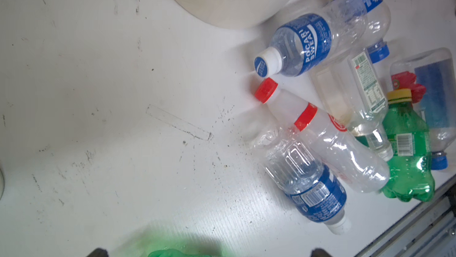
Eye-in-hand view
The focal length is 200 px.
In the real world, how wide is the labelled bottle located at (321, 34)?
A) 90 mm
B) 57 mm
B) 57 mm
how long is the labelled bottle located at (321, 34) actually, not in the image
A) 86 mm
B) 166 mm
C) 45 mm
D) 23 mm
B) 166 mm
